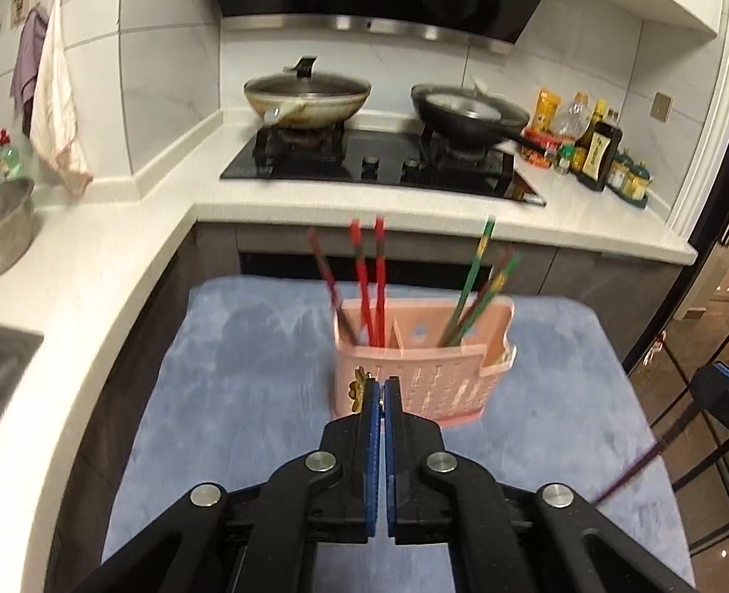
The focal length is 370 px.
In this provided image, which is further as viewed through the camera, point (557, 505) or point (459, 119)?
point (459, 119)

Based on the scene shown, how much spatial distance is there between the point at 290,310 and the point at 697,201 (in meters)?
1.128

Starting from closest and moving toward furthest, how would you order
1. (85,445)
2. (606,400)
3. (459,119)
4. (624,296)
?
(85,445), (606,400), (459,119), (624,296)

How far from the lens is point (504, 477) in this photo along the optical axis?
36.9cm

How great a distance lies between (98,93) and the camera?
1.648 feet

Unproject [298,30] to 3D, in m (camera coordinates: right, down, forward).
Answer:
(-0.214, -0.809, 0.919)

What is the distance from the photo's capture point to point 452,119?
0.793 m

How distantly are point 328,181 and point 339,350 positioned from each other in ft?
1.768

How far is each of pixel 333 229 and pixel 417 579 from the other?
615 mm

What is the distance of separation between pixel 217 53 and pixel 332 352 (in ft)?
3.373

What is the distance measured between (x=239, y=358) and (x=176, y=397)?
101 millimetres

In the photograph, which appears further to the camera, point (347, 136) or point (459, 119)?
point (347, 136)

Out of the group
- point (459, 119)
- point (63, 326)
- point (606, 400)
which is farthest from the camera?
point (459, 119)

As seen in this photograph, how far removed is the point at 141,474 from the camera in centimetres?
32.9

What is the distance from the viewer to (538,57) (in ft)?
3.137

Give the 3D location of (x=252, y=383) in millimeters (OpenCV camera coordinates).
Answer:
(-140, 109, 444)

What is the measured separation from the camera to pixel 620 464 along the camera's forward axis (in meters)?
0.373

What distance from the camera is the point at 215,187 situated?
71.6 cm

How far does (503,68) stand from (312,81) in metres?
0.660

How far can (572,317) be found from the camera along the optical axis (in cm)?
58.8

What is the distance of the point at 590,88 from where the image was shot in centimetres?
100.7

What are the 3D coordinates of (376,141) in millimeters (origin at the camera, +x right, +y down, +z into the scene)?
(31, -448, 1013)

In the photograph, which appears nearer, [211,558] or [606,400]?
[211,558]
